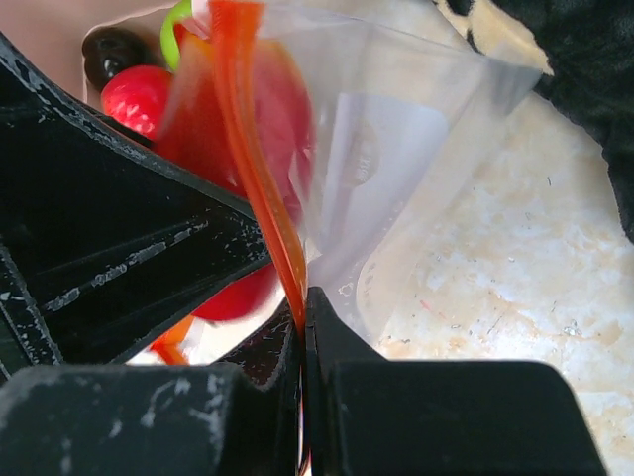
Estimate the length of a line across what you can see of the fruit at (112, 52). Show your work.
Actual size: about 6.0 cm
Edges: (84, 67), (141, 39)
Apparent size = sqrt((141 - 84)^2 + (67 - 39)^2) = 64 px
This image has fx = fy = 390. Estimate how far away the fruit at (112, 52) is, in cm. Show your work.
Distance from the camera = focal length * actual size / apparent size = 390 * 6.0 / 64 = 36.6 cm
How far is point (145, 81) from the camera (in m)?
0.335
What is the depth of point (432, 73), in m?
0.331
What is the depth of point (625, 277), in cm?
29.3
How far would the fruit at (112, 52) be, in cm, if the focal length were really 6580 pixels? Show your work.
Distance from the camera = focal length * actual size / apparent size = 6580 * 6.0 / 64 = 616.9 cm
